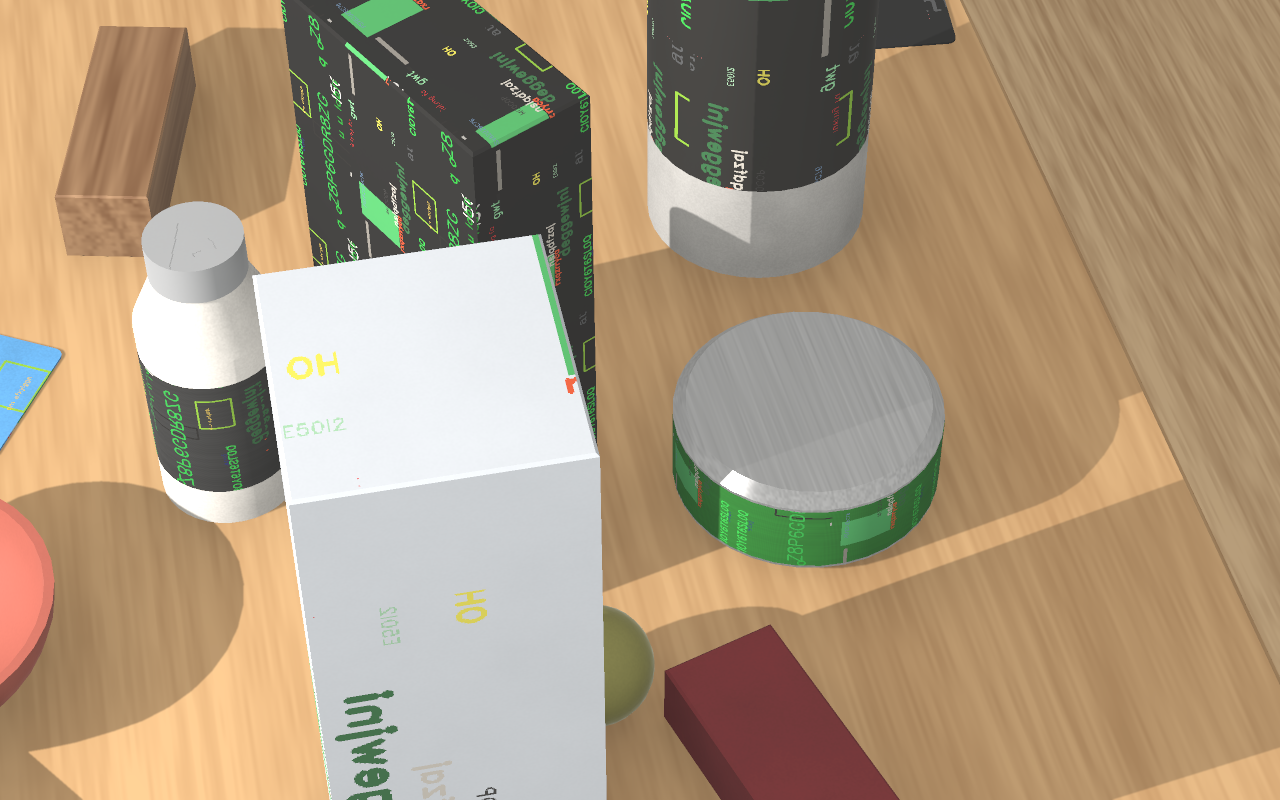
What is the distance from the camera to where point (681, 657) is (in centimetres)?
82.9

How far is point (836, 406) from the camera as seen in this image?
852 millimetres

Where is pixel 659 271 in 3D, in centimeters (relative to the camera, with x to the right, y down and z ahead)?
(0.7, -4.4, 94.3)

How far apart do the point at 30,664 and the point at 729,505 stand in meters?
0.213

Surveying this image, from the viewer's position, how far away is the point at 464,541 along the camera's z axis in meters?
0.619

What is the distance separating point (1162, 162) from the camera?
190.6 centimetres

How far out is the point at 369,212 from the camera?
76.6 centimetres

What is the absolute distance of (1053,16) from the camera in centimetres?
201.5

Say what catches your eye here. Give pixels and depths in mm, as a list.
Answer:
- can (807, 439): 843 mm
- box (442, 523): 613 mm

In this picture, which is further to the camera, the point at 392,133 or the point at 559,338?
the point at 392,133

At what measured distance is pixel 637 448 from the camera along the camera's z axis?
0.887 metres

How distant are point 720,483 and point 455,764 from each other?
18.3 cm

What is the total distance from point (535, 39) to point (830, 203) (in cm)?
16.0

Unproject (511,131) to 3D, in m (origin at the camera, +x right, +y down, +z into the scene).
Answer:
(-0.033, -0.069, 0.701)

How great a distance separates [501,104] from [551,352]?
105 millimetres

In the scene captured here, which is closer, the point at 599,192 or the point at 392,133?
the point at 392,133

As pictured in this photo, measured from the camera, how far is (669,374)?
91.0 cm

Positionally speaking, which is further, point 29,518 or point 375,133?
point 29,518
